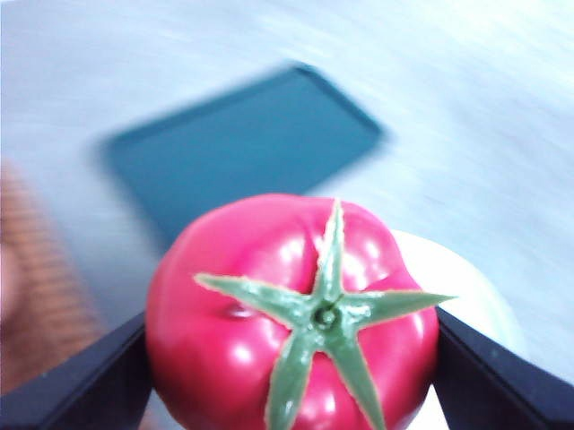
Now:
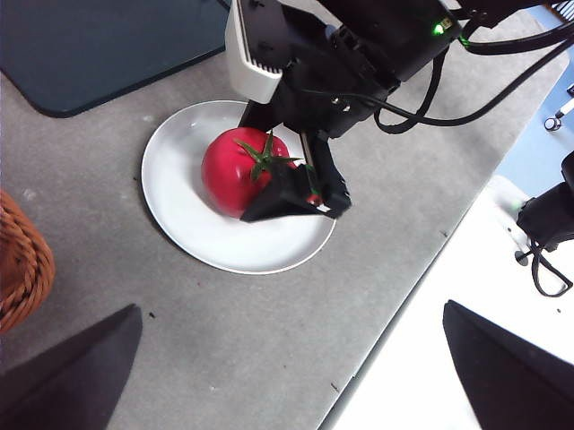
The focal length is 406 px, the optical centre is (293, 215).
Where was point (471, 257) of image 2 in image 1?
out of view
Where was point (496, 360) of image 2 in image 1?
on the gripper
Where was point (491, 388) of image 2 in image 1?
on the gripper
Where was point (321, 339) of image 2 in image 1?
out of view
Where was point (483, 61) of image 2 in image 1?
out of view
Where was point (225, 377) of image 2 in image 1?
out of view
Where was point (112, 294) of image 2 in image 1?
out of view
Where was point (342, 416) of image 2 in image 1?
out of view
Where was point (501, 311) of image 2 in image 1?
out of view
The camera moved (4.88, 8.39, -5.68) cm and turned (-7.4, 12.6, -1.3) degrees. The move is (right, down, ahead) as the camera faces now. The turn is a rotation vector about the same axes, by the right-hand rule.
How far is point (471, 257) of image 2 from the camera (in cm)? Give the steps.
In image 1: out of view, so can't triangulate
Depth ≈ 45.9 cm
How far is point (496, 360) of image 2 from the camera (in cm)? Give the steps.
In image 1: it moves with the camera, so can't triangulate
Depth ≈ 9.3 cm
